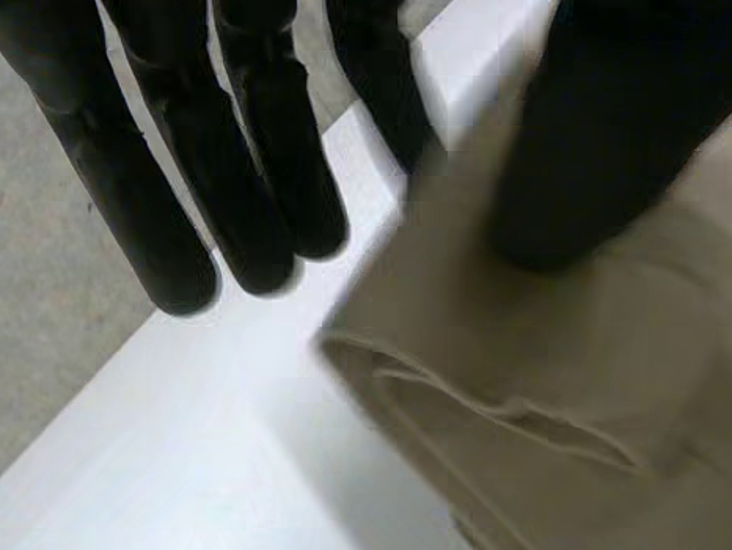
Input: If you stretched a string from the surface at column 66, row 362 straight to the surface at column 253, row 335, how long would it be? Report lengths in cm.
Output: 26.3 cm.
Input: If I drew a straight line from the surface at column 5, row 348 to the surface at column 32, row 280, how long would it be? Report lengths in cm.
Output: 6.1 cm.
Input: The surface at column 253, row 335 vs the surface at column 5, row 348, which is nearer the lens?
Output: The surface at column 253, row 335.
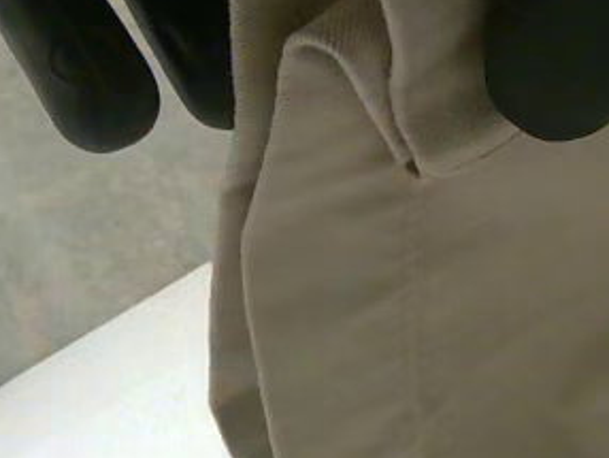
Input: If you stretched a string from the surface at column 13, row 452 straight to the surface at column 160, row 241, how long would it be? Report lengths in cm.
Output: 20.8 cm.
Input: If I drew a straight line from the surface at column 124, row 239 to the surface at column 69, row 312, how long would it be? Report lengths in cm.
Output: 8.0 cm.
Input: The surface at column 28, row 258 vs the surface at column 13, row 452, which is nearer the lens?
Output: The surface at column 13, row 452.
